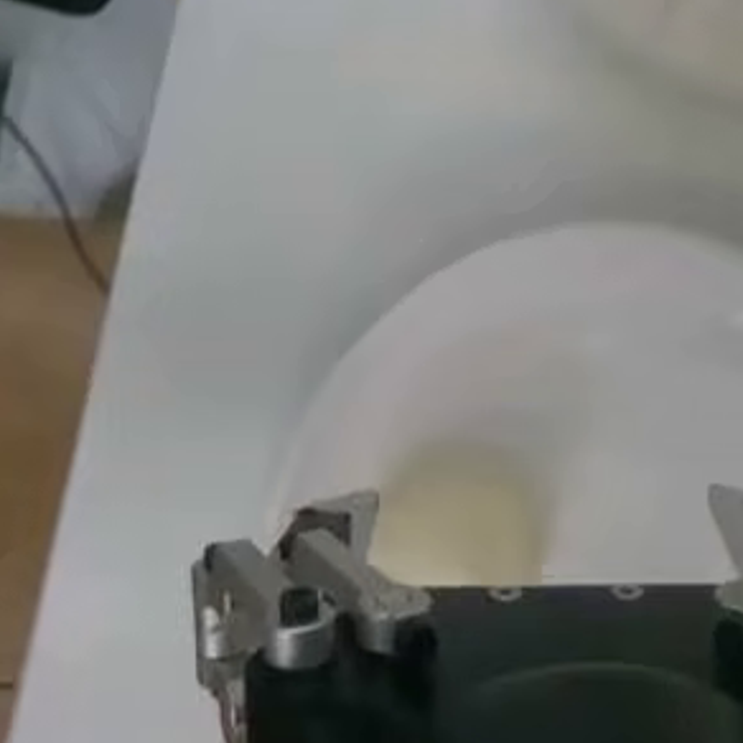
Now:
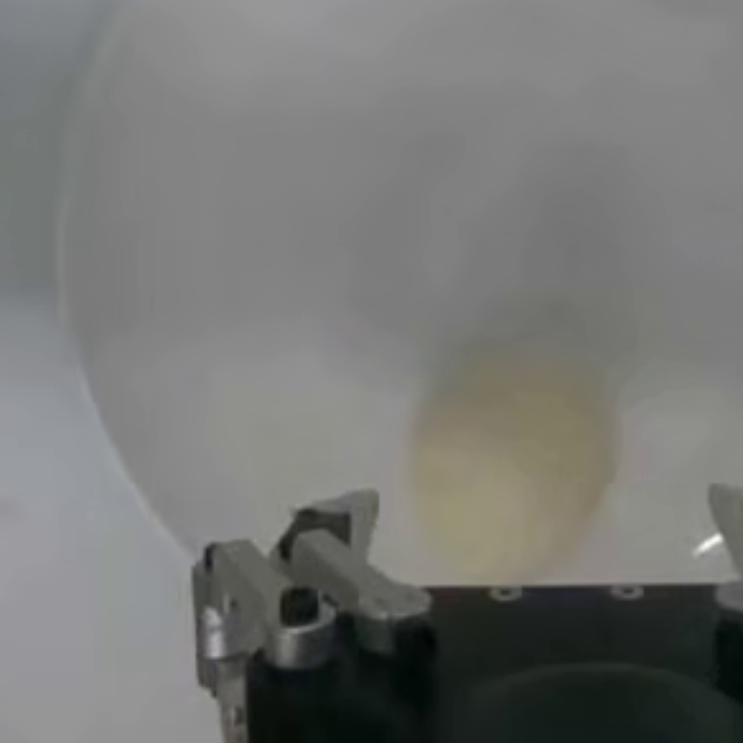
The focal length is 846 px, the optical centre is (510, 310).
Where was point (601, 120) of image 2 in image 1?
[690, 466]
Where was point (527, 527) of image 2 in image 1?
out of view
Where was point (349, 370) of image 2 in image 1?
hidden
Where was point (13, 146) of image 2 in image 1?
[238, 463]
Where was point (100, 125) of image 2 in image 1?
[301, 457]
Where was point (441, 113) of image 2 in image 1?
[558, 454]
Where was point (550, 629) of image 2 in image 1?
on the gripper
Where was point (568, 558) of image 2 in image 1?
out of view
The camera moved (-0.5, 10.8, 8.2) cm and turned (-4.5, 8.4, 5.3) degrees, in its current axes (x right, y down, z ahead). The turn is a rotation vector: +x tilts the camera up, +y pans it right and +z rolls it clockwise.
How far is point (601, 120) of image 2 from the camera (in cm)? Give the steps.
Match in image 1: (690, 466)
Lens distortion: small
Corrected for the turn = (690, 466) rotated by (4.5, -8.4, -5.3) degrees = (572, 385)
Parallax in y = 385 - 120 = 265 px
Pixels from centre = 385 - 310 = 75 px
Depth = (focal length * move down - pixels from centre * move ahead) / parallax = (846 * 10.8 - 75 * 8.2) / 265 = (9136.8 - 615) / 265 = 8521.8 / 265 = 32.2 cm
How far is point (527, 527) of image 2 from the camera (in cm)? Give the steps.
Match in image 1: out of view, so can't triangulate
Depth ~ 32.6 cm
